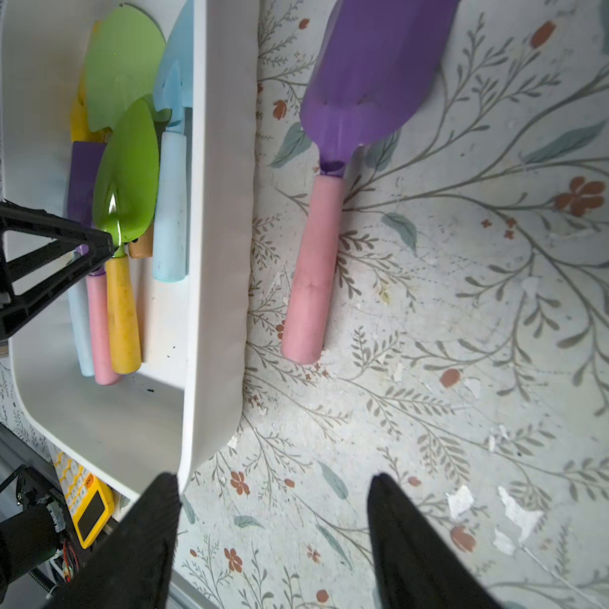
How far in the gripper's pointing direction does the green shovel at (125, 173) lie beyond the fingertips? 7.8 in
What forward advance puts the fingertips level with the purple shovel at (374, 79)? 5.1 in
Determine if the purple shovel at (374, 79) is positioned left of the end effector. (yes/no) No
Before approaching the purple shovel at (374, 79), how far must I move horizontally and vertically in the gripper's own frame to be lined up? Right: 1.8 in / up: 4.0 in
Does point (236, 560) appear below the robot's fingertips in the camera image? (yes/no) Yes
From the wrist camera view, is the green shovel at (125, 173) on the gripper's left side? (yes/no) Yes
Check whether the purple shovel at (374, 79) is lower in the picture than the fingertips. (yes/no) No
